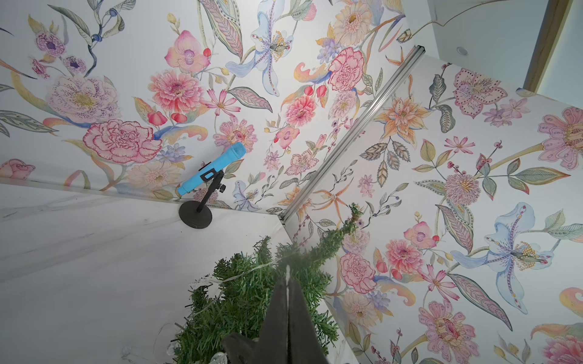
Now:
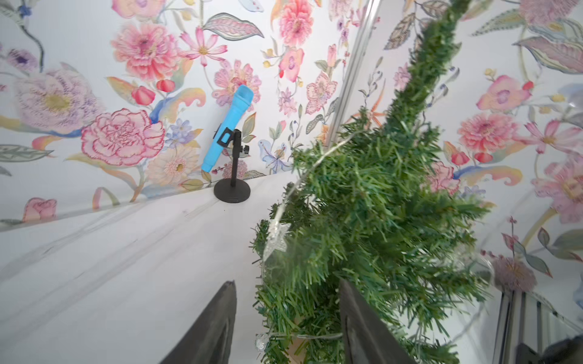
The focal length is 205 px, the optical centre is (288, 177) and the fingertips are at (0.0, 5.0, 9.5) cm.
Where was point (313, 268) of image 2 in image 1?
[220, 339]
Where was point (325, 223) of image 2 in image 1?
[241, 310]
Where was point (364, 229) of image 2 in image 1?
[259, 326]
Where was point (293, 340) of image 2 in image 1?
out of view
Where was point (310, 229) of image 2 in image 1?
[232, 307]
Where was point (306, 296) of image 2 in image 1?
[209, 354]
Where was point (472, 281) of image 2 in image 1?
out of view
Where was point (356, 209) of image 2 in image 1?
[258, 315]
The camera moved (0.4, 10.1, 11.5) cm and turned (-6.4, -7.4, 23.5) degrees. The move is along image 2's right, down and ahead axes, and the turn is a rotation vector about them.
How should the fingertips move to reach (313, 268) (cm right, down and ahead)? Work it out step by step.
Same point in image 1: (220, 339)
Lens distortion: small, but non-square pixels can throw off triangulation
Depth: about 16.1 cm
Right of the camera: about 2.0 cm
Down from the camera: about 6.7 cm
Offset = (right, down, depth) - fingertips = (2.0, 6.7, 16.1) - (0.0, 5.0, 9.5) = (2.0, 1.7, 6.6) cm
Would closing now pinch that exact spot? no
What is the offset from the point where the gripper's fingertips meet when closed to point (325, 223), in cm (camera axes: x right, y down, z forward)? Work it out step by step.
Same point in image 1: (241, 310)
Lens distortion: small, but non-square pixels can throw off triangulation
Depth: about 17.0 cm
Right of the camera: about 3.1 cm
Down from the camera: about 3.6 cm
Offset = (right, down, depth) - fingertips = (3.1, 3.6, 17.0) - (0.0, 5.0, 9.5) = (3.1, -1.4, 7.5) cm
Would closing now pinch that exact spot? no
